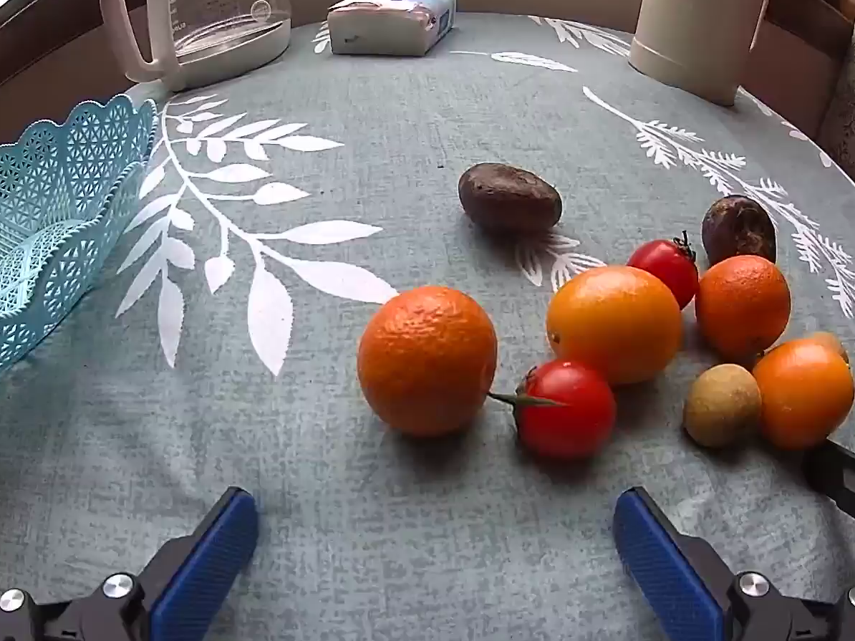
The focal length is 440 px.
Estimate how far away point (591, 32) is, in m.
0.40
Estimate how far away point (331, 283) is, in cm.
16.0
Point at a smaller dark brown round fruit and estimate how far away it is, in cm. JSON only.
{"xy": [505, 199], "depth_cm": 15.6}
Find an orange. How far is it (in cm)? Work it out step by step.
Pixel: (426, 354)
Opposite edges: (427, 286), (427, 436)
Apparent span = 436 - 286 = 150 px
True span ≈ 3.8 cm
Distance from the camera = focal length × true span / apparent span = 440 × 3.8 / 150 = 11.1 cm
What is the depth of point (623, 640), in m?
0.09
